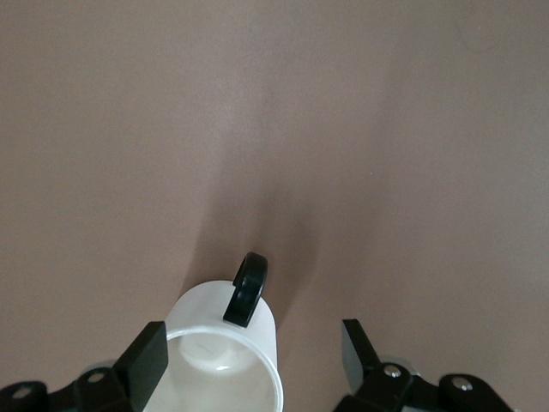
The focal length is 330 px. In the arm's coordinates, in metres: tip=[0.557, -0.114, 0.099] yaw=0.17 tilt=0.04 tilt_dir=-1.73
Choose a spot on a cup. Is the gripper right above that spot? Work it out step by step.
Cup: pixel (220, 325)
Spot straight below the gripper: (259, 292)
Gap right in the picture ≈ -0.025 m
Gap up in the picture ≈ -0.019 m
Picture right, in the arm's axes = (cos(yaw), sin(yaw)) = (cos(0.17), sin(0.17)) = (0.986, 0.169)
Picture up, in the arm's axes = (-sin(yaw), cos(yaw)) = (-0.169, 0.986)
Move = gap right × picture right + gap up × picture up = -0.025 × (0.986, 0.169) + (-0.019) × (-0.169, 0.986) = (-0.021, -0.023) m
New position = tip + move = (0.557, -0.114) + (-0.021, -0.023) = (0.536, -0.137) m
Distance to move = √((-0.021)² + (-0.023)²) = 0.031 m
Lined up (within 0.02 m)? 0.031 ≥ 0.02, so no
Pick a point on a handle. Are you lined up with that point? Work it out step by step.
Handle: pixel (250, 278)
Spot straight below the gripper: (259, 292)
Gap right in the picture ≈ -0.006 m
Gap up in the picture ≈ 0.009 m
Picture right, in the arm's axes = (cos(yaw), sin(yaw)) = (cos(0.17), sin(0.17)) = (0.986, 0.169)
Picture up, in the arm's axes = (-sin(yaw), cos(yaw)) = (-0.169, 0.986)
Move = gap right × picture right + gap up × picture up = -0.006 × (0.986, 0.169) + 0.009 × (-0.169, 0.986) = (-0.007, 0.008) m
New position = tip + move = (0.557, -0.114) + (-0.007, 0.008) = (0.550, -0.106) m
Distance to move = √((-0.007)² + 0.008²) = 0.011 m
Lined up (within 0.02 m)? 0.011 < 0.02, so yes
